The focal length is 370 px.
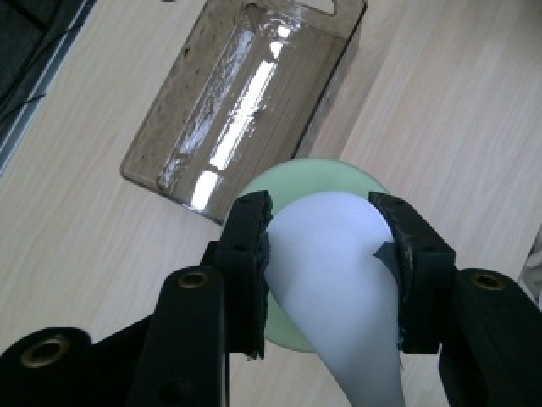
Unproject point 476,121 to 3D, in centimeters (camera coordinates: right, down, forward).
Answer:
(22.9, -9.1, 39.7)

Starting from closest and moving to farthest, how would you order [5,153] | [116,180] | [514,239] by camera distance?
[514,239] → [116,180] → [5,153]

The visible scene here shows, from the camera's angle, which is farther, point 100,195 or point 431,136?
point 100,195

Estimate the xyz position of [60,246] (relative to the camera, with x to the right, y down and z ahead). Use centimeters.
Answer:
(-25.6, 5.2, 45.5)

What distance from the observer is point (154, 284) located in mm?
430

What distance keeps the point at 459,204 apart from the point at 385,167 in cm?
8.9

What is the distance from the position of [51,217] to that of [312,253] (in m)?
0.466

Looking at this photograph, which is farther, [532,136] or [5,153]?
[5,153]

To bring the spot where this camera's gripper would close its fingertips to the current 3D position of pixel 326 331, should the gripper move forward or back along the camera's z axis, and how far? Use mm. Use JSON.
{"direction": "back", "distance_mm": 30}

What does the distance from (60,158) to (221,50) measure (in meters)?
0.243

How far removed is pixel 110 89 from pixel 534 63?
19.76 inches

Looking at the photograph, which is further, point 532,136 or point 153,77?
point 153,77

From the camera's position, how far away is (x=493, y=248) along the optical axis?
37.8 cm

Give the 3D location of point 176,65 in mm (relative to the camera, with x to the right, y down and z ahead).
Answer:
(-95, -140, 376)

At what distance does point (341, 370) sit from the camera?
0.080m

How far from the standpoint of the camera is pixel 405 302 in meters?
0.080

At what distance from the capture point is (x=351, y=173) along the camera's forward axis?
161 millimetres

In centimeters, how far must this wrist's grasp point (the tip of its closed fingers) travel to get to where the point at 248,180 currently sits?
31.9

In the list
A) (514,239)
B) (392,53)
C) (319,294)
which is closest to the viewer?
(319,294)

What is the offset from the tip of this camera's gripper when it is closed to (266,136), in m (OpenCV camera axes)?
(-0.019, -0.086, 0.317)

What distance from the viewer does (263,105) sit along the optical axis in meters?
0.434

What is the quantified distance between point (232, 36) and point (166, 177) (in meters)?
0.189

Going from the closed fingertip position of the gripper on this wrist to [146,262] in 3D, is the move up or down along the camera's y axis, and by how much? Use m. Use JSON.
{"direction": "down", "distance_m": 0.061}

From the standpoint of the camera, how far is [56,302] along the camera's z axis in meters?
0.446

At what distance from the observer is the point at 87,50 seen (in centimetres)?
48.3

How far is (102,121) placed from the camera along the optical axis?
46.8cm

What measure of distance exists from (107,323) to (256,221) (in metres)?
0.411
